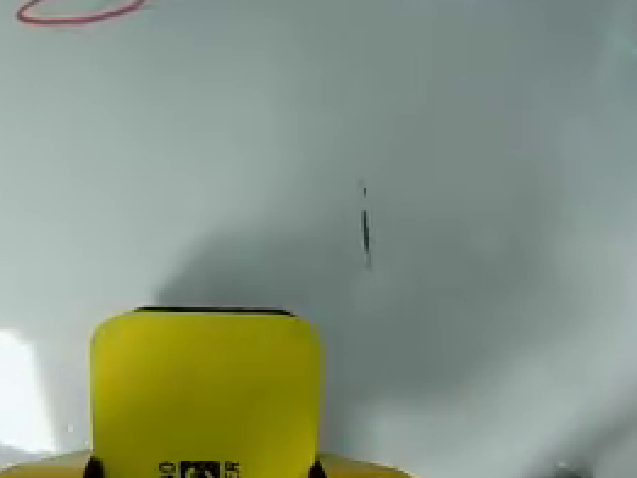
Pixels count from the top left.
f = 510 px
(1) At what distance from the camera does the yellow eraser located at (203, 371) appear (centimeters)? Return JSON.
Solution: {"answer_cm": 9.5}
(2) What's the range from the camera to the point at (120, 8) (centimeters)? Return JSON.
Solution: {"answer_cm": 13.8}
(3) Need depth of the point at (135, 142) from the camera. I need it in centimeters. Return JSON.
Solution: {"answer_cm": 13.9}
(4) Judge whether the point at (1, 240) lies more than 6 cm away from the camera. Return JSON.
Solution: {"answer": true}
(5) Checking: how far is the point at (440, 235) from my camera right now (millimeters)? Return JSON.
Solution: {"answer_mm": 160}
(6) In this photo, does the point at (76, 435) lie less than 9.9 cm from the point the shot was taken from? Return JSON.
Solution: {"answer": false}
